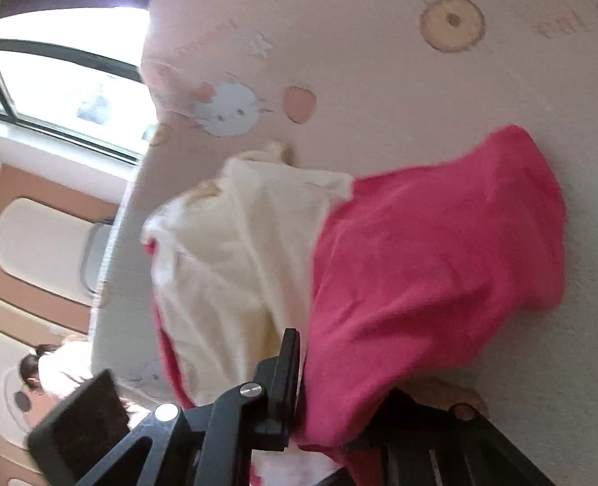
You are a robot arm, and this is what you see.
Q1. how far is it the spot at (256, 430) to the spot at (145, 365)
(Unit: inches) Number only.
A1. 18.7

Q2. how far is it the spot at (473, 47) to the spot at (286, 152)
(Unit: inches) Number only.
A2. 11.0

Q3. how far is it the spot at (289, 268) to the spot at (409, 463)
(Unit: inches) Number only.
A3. 6.3

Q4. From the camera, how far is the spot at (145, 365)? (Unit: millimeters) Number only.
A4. 415

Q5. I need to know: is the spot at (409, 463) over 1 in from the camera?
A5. Yes.

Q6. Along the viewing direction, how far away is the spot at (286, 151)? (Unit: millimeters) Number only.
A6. 376

